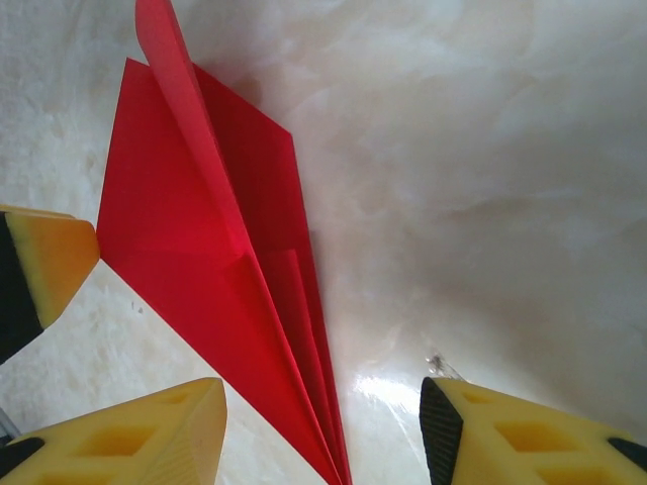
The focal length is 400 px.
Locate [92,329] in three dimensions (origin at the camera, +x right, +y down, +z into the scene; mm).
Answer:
(-160, 57, 272)

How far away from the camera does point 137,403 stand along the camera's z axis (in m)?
0.075

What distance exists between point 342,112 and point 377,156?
21 mm

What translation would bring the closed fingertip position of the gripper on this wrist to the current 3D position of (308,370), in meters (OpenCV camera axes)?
(-0.006, 0.007, 0.044)

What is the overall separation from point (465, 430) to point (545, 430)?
1.4 centimetres

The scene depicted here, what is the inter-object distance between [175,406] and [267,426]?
0.330 ft

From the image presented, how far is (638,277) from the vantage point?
0.087 meters

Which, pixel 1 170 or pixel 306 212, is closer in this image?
pixel 306 212

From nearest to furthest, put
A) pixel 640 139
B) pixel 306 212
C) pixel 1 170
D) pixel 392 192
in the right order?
pixel 640 139 → pixel 392 192 → pixel 306 212 → pixel 1 170

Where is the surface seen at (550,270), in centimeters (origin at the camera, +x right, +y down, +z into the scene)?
(5.6, 0.6, 9.7)

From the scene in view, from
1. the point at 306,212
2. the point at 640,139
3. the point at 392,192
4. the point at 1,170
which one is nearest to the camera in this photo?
the point at 640,139

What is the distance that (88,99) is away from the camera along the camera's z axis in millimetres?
259

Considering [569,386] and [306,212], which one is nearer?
[569,386]

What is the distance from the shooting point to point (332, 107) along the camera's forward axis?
5.35 inches

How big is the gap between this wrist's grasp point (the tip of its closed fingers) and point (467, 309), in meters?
0.047

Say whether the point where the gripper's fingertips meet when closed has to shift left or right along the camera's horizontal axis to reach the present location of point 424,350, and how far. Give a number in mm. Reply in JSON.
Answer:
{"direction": "right", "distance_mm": 29}

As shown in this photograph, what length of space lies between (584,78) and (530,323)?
0.060 meters

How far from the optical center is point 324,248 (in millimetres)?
141

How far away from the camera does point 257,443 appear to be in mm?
170

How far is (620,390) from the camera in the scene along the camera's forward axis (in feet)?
0.294

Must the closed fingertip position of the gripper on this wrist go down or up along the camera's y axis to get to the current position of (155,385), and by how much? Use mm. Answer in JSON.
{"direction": "down", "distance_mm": 43}

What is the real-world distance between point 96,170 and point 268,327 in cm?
19.0

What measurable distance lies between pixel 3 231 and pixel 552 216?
14.1 centimetres

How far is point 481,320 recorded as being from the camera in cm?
10.8

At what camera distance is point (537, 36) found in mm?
96

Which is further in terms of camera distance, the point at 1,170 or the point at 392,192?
the point at 1,170

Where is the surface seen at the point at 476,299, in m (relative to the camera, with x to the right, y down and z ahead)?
(0.042, 0.014, 0.109)
